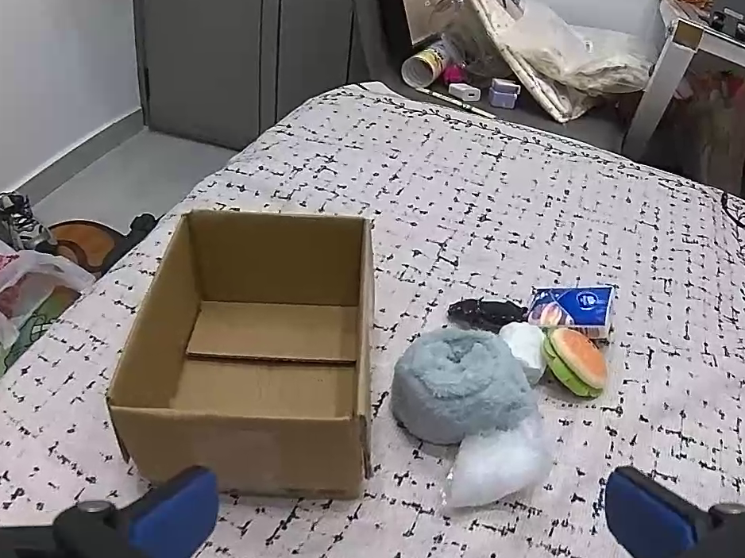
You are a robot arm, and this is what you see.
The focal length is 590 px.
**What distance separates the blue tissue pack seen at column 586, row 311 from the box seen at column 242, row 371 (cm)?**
The distance is about 28.3 centimeters.

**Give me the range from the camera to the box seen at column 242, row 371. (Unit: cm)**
About 45.4 centimeters from the camera.

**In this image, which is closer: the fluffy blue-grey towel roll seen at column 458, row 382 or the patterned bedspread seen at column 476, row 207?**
Should be the fluffy blue-grey towel roll.

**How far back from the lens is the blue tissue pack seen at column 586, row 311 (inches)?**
I'd say 18.8 inches.

